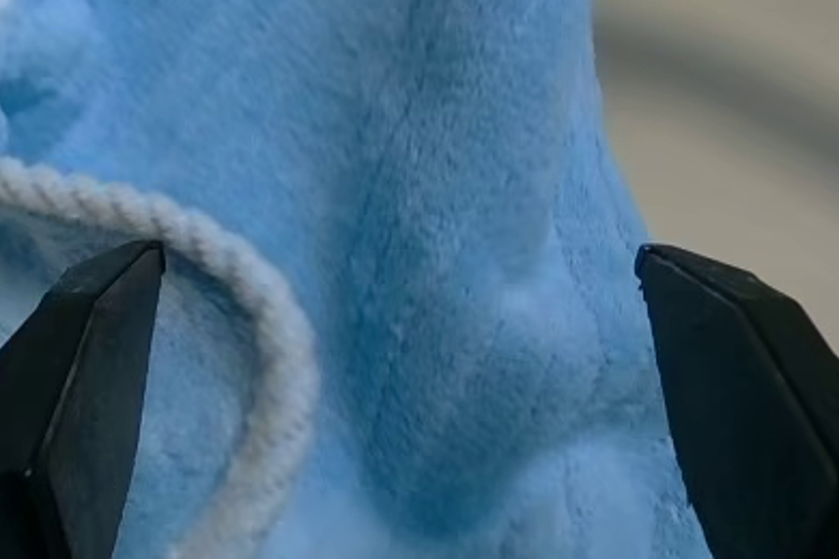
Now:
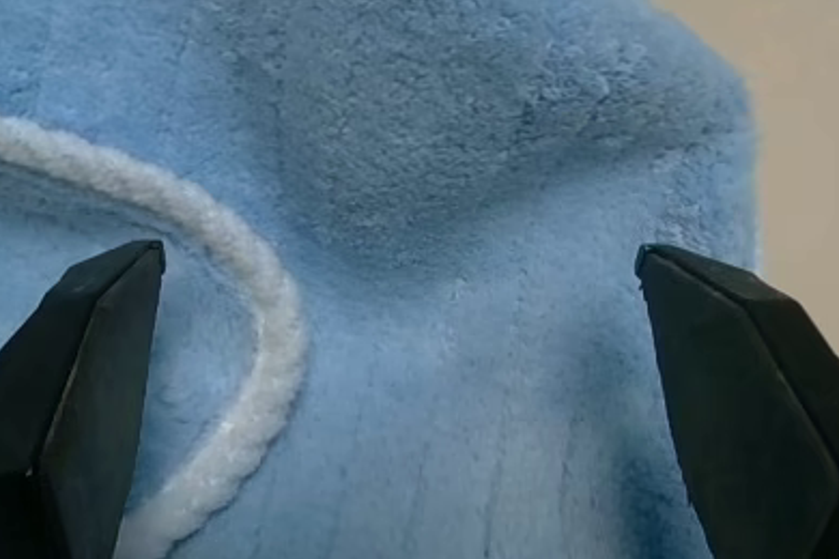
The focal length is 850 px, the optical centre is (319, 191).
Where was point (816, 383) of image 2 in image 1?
on the gripper
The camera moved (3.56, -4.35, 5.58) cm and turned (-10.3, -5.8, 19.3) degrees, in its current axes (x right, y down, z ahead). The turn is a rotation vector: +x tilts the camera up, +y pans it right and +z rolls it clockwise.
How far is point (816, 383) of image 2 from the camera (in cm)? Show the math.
Same point in image 1: it moves with the camera, so can't triangulate
Depth by eye ≈ 8.3 cm
